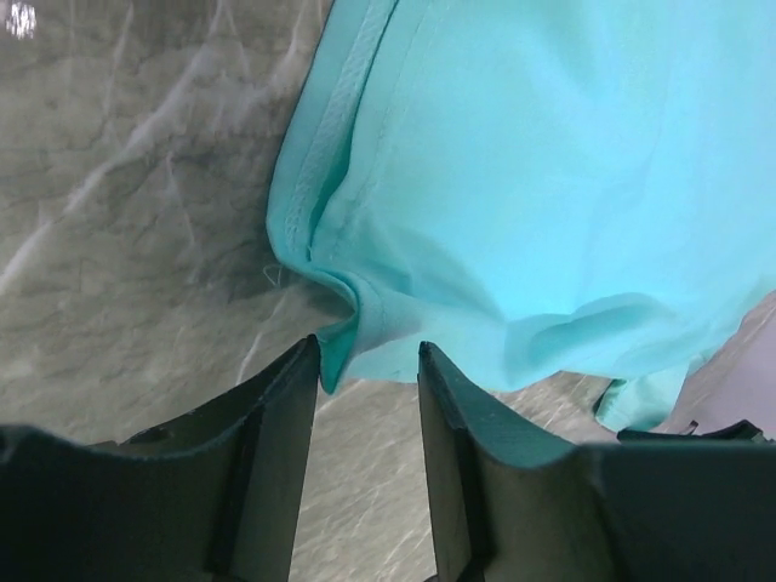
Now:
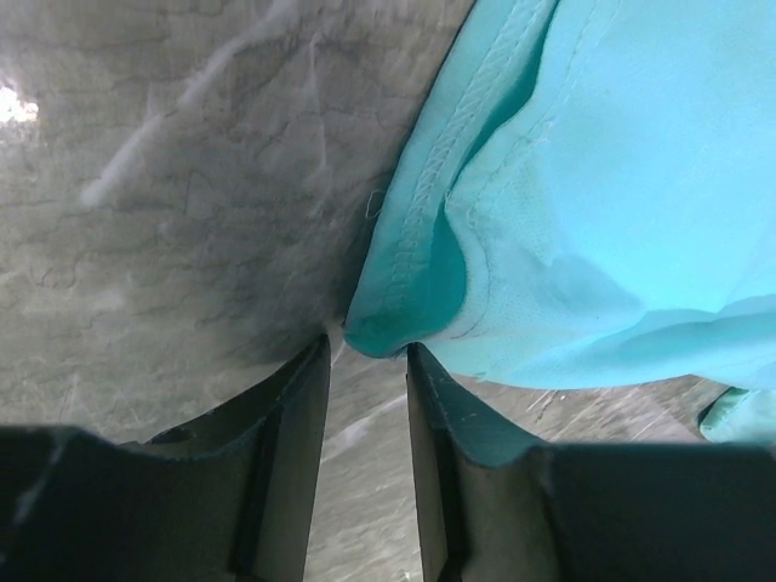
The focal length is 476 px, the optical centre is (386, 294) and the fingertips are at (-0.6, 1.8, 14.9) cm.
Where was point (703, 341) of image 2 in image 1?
[568, 340]
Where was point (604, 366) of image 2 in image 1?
[492, 375]
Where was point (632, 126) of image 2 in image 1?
[447, 183]
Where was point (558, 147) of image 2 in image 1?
[388, 203]
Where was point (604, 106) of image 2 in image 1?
[419, 170]
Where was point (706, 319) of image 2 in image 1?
[564, 321]
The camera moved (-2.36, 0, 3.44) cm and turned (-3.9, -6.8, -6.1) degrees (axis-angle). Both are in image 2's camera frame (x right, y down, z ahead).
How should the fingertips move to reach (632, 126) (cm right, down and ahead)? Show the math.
Match in image 1: (447, 183)
Lens distortion: small
With the camera's turn undone = (447, 183) rotated by (3.9, 6.8, 6.1) degrees = (521, 156)
Shift in x = 521 - 632 = -111 px
Pixels from centre = 521 - 386 = 135 px
Depth = (focal length * move right - pixels from centre * move ahead) / shift = (476 * (-2.36) - 135 * 3.44) / (-111) = (-1123.36 - 464.4) / (-111) = -1587.76 / (-111) = 14.3 cm
Right of the camera = (x - centre x) * depth / focal length = (632 - 386) * 14.3 / 476 = 7.4 cm
Down from the camera = (y - centre y) * depth / focal length = (126 - 294) * 14.3 / 476 = -5.0 cm
From the fingertips = (right, down, depth) - fingertips = (7.4, -5.0, 14.3) - (-0.6, 1.8, 14.9) = (8.0, -6.8, -0.6) cm
If I closed now, would that point be between the fingertips? no
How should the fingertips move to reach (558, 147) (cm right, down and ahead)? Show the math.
Match in image 1: (388, 203)
Lens distortion: small
With the camera's turn undone = (388, 203) rotated by (3.9, 6.8, 6.1) degrees = (457, 172)
Shift in x = 457 - 558 = -101 px
Pixels from centre = 457 - 386 = 71 px
Depth = (focal length * move right - pixels from centre * move ahead) / shift = (476 * (-2.36) - 71 * 3.44) / (-101) = (-1123.36 - 244.24) / (-101) = -1367.6 / (-101) = 13.5 cm
Right of the camera = (x - centre x) * depth / focal length = (558 - 386) * 13.5 / 476 = 4.9 cm
Down from the camera = (y - centre y) * depth / focal length = (147 - 294) * 13.5 / 476 = -4.2 cm
From the fingertips = (right, down, depth) - fingertips = (4.9, -4.2, 13.5) - (-0.6, 1.8, 14.9) = (5.5, -6.0, -1.4) cm
If I closed now, would that point be between the fingertips? no
